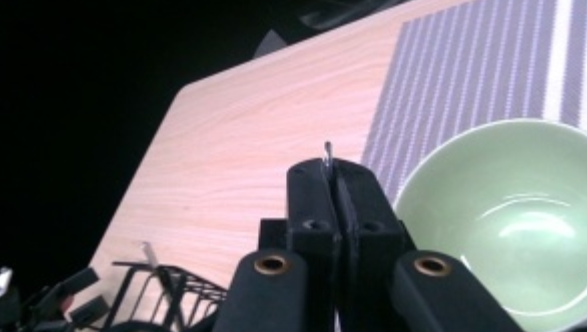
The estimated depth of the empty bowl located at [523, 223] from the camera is 26.8 cm.
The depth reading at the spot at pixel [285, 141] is 50.7 cm.
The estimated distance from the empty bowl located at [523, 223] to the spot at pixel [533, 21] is 18.7 cm.
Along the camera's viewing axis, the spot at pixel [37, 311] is 52.0 cm out.
